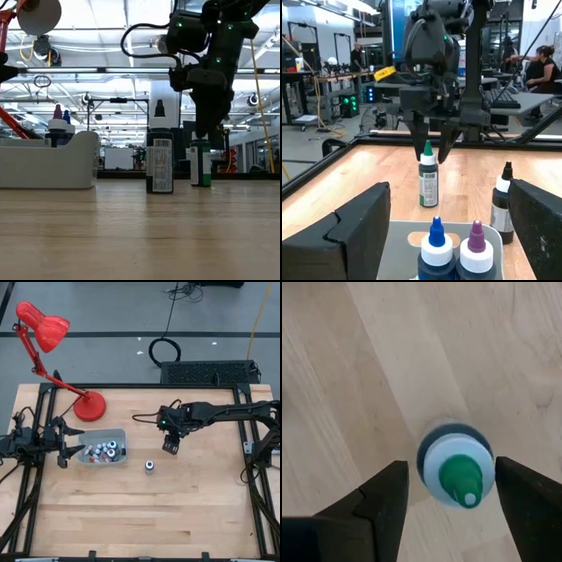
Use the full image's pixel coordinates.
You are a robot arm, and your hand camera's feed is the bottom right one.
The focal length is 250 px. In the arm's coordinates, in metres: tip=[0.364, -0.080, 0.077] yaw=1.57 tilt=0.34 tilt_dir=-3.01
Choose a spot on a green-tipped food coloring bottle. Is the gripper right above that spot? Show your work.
Green-tipped food coloring bottle: pixel (458, 469)
Where the gripper would land: (453, 465)
Gap right in the picture ≈ 0.000 m
Gap up in the picture ≈ 0.004 m
Picture right, in the arm's axes = (cos(yaw), sin(yaw)) = (cos(1.57), sin(1.57)) = (0.001, 1.000)
Picture up, in the arm's axes = (-sin(yaw), cos(yaw)) = (-1.000, 0.001)
Move = gap right × picture right + gap up × picture up = 0.000 × (0.001, 1.000) + 0.004 × (-1.000, 0.001) = (-0.004, 0.000) m
Target = tip + move = (0.364, -0.080) + (-0.004, 0.000) = (0.360, -0.080) m
Distance to move = √((-0.004)² + 0.000²) = 0.004 m
Lined up (within 0.02 m)? 0.004 < 0.02, so yes
